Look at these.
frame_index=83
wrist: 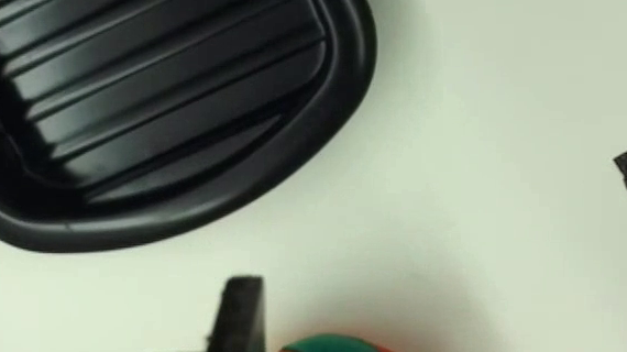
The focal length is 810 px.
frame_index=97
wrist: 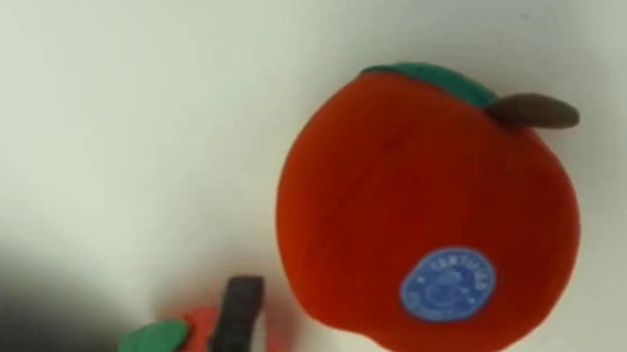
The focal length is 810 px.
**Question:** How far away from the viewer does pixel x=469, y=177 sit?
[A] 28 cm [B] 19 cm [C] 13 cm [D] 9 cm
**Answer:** [B]

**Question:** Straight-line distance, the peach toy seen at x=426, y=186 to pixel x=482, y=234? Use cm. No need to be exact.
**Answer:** 2 cm.

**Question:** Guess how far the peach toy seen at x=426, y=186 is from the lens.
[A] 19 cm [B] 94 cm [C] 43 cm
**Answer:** [A]

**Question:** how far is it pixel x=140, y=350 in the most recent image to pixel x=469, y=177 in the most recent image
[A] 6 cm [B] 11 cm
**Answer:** [B]

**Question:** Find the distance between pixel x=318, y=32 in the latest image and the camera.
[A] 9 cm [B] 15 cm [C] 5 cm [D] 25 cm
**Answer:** [D]

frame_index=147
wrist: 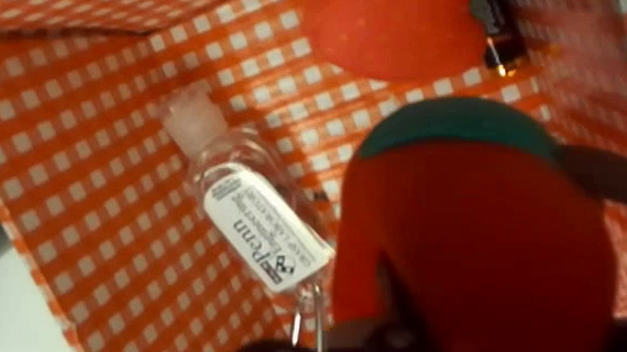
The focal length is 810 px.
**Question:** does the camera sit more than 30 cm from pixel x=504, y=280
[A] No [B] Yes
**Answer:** [A]

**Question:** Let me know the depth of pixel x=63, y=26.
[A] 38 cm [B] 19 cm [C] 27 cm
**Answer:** [C]

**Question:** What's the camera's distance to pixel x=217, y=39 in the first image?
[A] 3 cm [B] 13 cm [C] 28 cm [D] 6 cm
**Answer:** [C]

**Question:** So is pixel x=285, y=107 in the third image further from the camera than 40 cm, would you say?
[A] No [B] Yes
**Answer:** [A]

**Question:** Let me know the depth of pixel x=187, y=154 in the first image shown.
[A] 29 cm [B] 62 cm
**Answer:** [A]

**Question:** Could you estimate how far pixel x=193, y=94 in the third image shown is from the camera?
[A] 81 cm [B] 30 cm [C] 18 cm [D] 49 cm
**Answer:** [B]

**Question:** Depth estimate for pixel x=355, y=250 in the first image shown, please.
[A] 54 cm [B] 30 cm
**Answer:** [B]

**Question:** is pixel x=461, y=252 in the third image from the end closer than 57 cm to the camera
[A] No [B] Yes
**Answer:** [B]

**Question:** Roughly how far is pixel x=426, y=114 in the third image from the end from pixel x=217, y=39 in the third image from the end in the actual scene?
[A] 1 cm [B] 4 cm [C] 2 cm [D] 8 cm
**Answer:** [D]

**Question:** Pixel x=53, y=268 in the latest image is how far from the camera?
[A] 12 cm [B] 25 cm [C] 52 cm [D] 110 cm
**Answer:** [B]

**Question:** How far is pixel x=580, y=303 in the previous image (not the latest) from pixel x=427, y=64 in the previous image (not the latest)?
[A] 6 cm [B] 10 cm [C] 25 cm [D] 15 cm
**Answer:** [B]

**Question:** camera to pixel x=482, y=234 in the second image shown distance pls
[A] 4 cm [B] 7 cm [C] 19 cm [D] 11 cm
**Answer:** [C]

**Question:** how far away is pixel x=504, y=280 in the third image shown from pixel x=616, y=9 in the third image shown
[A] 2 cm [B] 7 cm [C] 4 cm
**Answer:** [B]

